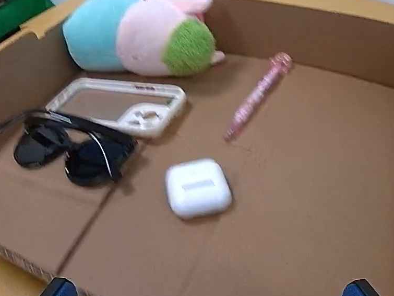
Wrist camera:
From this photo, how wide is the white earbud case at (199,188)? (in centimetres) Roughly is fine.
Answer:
4
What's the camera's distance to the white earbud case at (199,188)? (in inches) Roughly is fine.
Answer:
9
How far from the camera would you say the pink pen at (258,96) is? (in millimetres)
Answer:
316
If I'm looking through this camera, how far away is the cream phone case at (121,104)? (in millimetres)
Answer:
329
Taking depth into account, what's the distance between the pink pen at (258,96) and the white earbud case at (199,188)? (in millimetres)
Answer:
143
